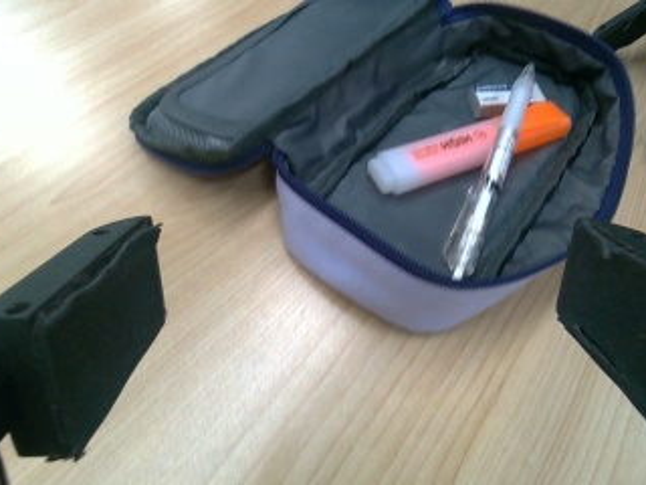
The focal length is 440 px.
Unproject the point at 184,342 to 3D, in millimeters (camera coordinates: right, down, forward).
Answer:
(-61, 44, 194)

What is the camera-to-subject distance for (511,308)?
206 millimetres

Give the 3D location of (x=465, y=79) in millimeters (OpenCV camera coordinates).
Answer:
(95, -108, 288)

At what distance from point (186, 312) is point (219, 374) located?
0.034 meters

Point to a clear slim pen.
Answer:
(491,174)

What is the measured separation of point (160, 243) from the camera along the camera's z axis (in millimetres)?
222

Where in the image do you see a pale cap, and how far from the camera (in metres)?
(396, 170), 0.224 metres

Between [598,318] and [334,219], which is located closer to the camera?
[598,318]

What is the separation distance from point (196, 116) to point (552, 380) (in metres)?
0.216

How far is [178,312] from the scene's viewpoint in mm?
202

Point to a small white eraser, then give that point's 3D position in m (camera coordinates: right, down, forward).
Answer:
[503, 95], at (0.110, -0.089, 0.264)

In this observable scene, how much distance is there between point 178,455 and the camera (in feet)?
0.554

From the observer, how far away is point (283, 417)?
0.582ft

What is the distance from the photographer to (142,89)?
28.6 centimetres

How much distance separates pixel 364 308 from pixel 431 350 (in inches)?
1.39

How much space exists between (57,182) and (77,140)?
0.033 metres

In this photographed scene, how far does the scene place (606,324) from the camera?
0.080 meters

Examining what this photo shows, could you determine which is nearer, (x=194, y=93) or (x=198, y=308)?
(x=198, y=308)

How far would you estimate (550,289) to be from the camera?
8.34 inches

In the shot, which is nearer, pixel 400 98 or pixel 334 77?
pixel 334 77
